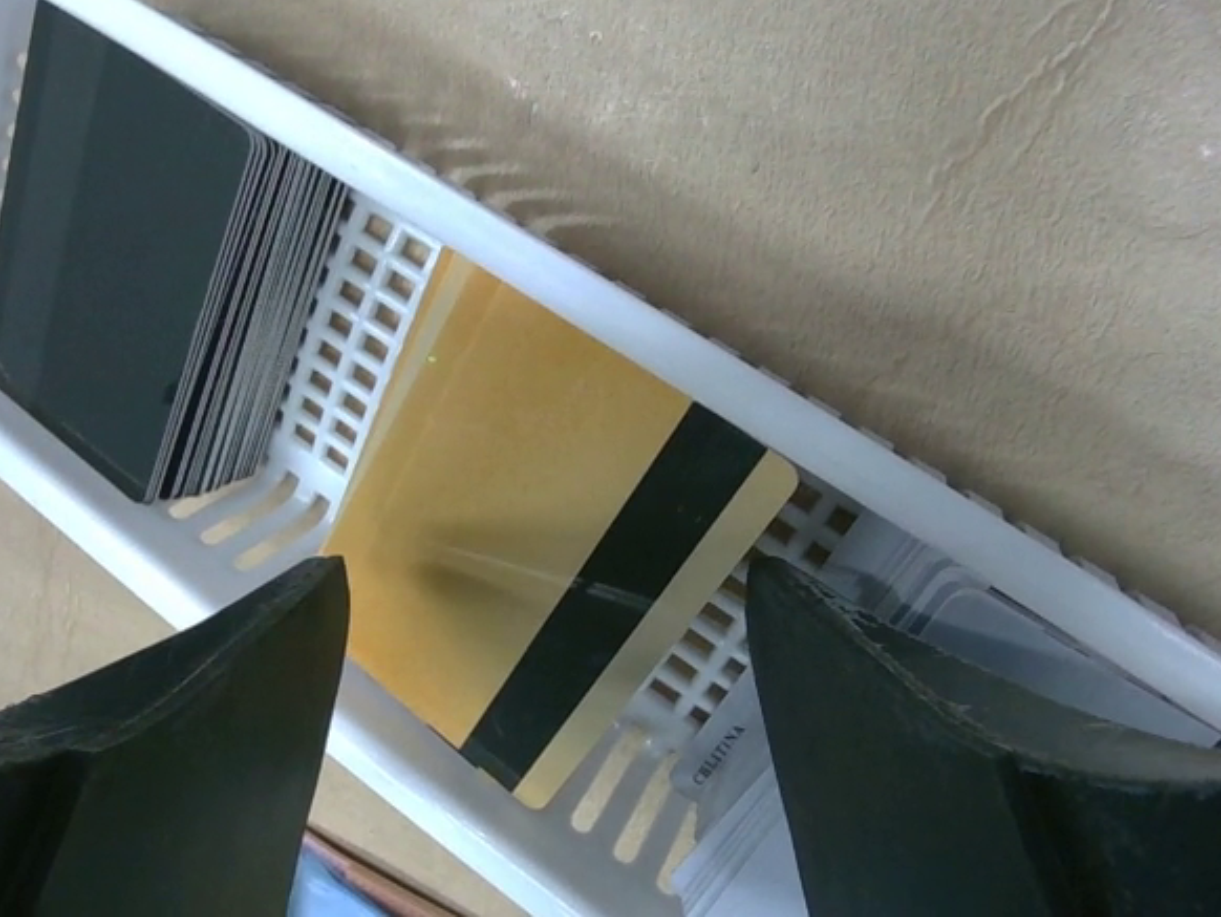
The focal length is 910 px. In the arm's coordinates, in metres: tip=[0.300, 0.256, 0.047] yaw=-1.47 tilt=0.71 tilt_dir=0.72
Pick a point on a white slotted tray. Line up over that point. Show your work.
White slotted tray: at (571, 855)
Going straight down, the gripper lands at: (547, 582)
Offset right in the picture: about 0.004 m
Offset up in the picture: about -0.055 m
Picture right, in the arm's axes = (cos(yaw), sin(yaw)) = (cos(-1.47), sin(-1.47)) = (0.101, -0.995)
Picture up, in the arm's axes = (-sin(yaw), cos(yaw)) = (0.995, 0.101)
Move = offset right * picture right + offset up * picture up = 0.004 * (0.101, -0.995) + (-0.055) * (0.995, 0.101) = (-0.054, -0.010) m
Goal = tip + move = (0.300, 0.256) + (-0.054, -0.010) = (0.246, 0.246) m
Distance to move = sqrt((-0.054)^2 + (-0.010)^2) = 0.055 m
Lined up to begin with (within 0.02 m)? 0.055 >= 0.02, so no
